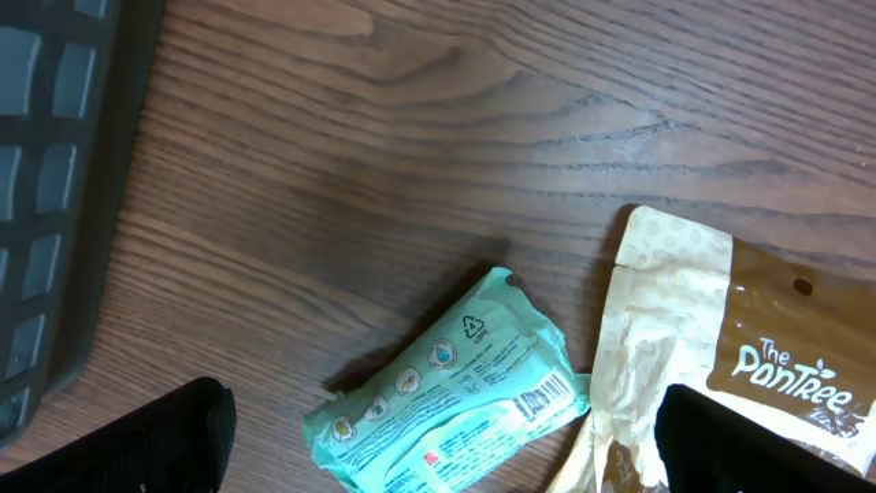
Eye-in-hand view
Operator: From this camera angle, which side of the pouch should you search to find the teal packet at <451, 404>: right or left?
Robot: left
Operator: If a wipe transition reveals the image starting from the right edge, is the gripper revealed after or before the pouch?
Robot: after
